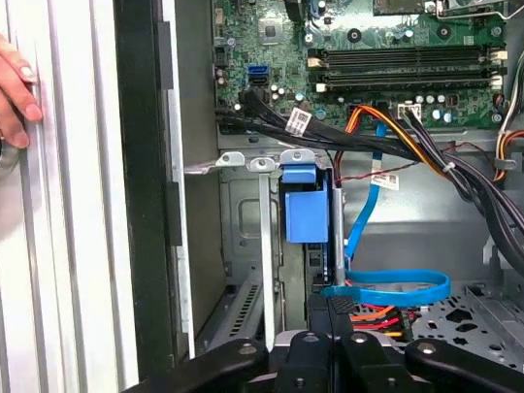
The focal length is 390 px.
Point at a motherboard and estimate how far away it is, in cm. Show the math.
Pixel: (328, 26)
Edge pixels: (213, 28), (504, 28)
Size in pixels = 504 − 213 = 291 px
Real size ≈ 24.7 cm
Depth = focal length × real size ÷ size in pixels = 390 × 24.7 ÷ 291 = 33.1 cm
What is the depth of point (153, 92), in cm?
17.9
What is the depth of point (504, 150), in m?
0.310
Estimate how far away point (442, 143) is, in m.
0.337
